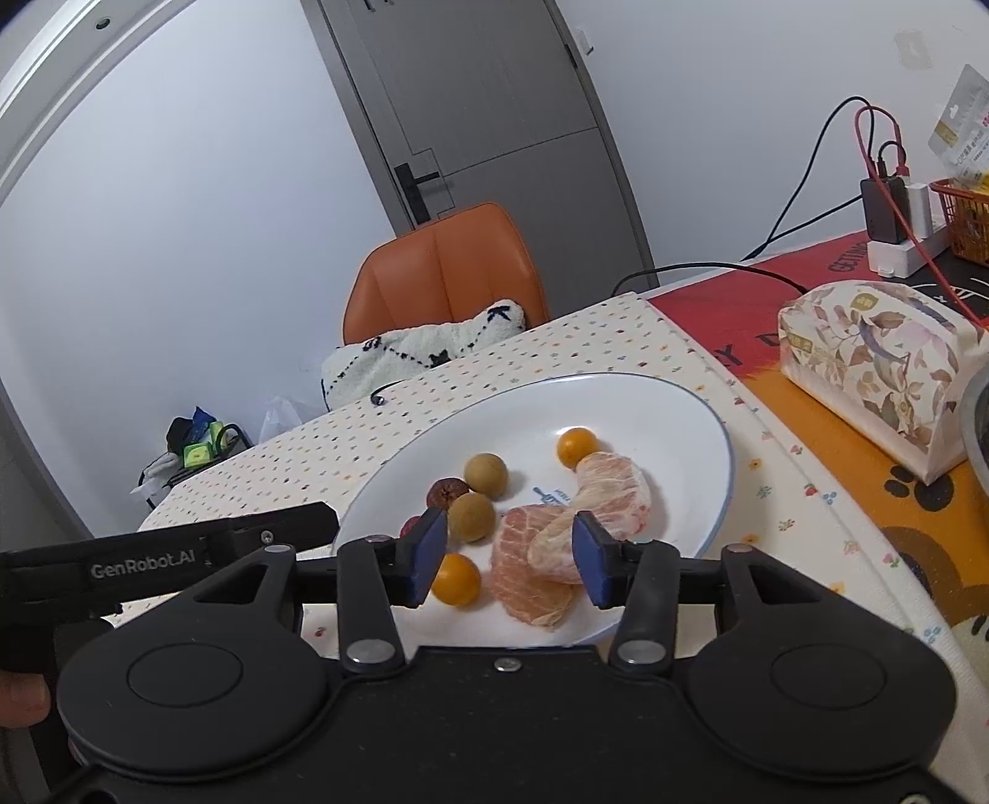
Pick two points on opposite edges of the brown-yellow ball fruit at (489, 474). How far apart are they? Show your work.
Real span ≈ 2.7 cm
Endpoints: (467, 464), (508, 484)
Span in the image = √((508 - 467)² + (484 - 464)²) = 46 px
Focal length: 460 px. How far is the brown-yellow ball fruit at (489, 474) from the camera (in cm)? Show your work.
Distance from the camera = focal length × real span / span in the image = 460 × 2.7 / 46 = 27.0 cm
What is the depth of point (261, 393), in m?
1.807
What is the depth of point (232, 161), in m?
1.397
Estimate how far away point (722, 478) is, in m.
0.172
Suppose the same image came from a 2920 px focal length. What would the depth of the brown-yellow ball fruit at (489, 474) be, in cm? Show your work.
Distance from the camera = focal length × real span / span in the image = 2920 × 2.7 / 46 = 171.4 cm
